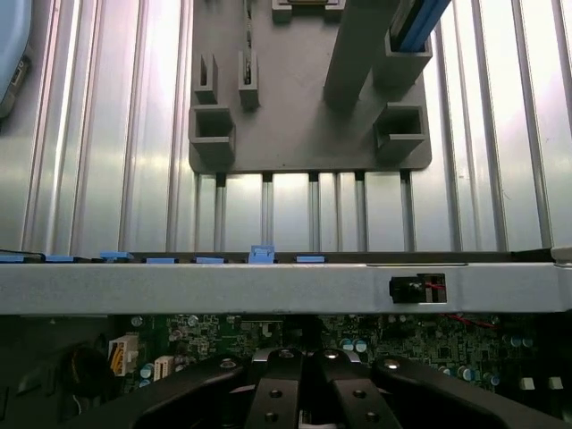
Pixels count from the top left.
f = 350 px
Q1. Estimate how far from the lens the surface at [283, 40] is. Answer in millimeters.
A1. ~320 millimeters

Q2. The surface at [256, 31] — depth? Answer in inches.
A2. ~13 inches

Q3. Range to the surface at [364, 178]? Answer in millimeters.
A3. ~305 millimeters

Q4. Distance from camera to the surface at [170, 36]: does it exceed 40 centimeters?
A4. no

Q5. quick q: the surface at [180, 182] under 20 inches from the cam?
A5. yes

